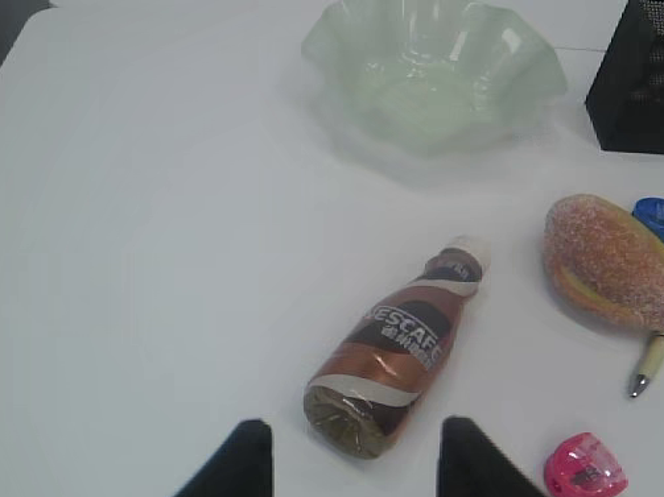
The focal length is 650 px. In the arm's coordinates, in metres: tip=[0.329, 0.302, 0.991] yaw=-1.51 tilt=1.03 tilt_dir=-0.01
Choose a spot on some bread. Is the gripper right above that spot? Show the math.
Bread: pixel (615, 259)
Where the gripper would land: below the image
Error right in the image ≈ 0.188 m
Error up in the image ≈ 0.222 m
Image right, in the arm's axes = (cos(yaw), sin(yaw)) = (cos(-1.51), sin(-1.51)) = (0.061, -0.998)
Image up, in the arm's axes = (-sin(yaw), cos(yaw)) = (0.998, 0.061)
Move = error right × image right + error up × image up = 0.188 × (0.061, -0.998) + 0.222 × (0.998, 0.061) = (0.233, -0.174) m
New position = tip + move = (0.329, 0.302) + (0.233, -0.174) = (0.562, 0.128) m
Distance to move = √(0.233² + (-0.174)²) = 0.291 m
Lined up (within 0.02 m)? 0.291 ≥ 0.02, so no
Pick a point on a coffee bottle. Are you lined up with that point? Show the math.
Coffee bottle: pixel (399, 352)
Where the gripper would land: below the image
Error right in the image ≈ 0.048 m
Error up in the image ≈ 0.143 m
Image right, in the arm's axes = (cos(yaw), sin(yaw)) = (cos(-1.51), sin(-1.51)) = (0.061, -0.998)
Image up, in the arm's axes = (-sin(yaw), cos(yaw)) = (0.998, 0.061)
Move = error right × image right + error up × image up = 0.048 × (0.061, -0.998) + 0.143 × (0.998, 0.061) = (0.146, -0.039) m
New position = tip + move = (0.329, 0.302) + (0.146, -0.039) = (0.475, 0.263) m
Distance to move = √(0.146² + (-0.039)²) = 0.151 m
Lined up (within 0.02 m)? 0.151 ≥ 0.02, so no
